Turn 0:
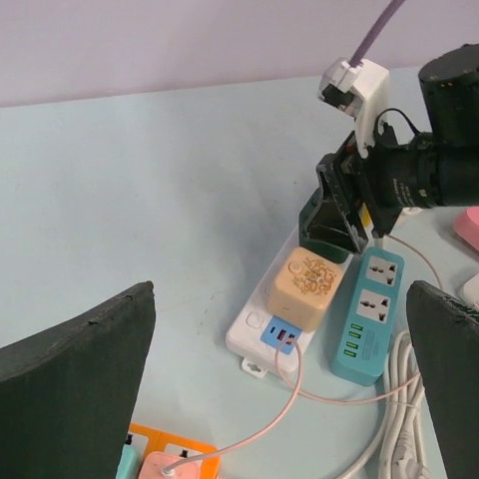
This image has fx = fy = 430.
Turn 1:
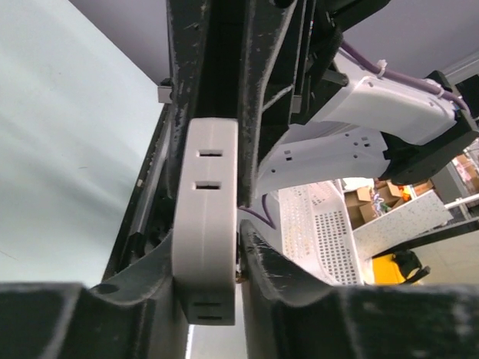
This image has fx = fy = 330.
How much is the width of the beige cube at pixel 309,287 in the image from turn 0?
5.7 centimetres
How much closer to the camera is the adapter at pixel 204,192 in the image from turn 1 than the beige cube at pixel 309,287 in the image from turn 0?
30.8 centimetres
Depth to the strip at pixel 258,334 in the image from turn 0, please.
43.2 centimetres
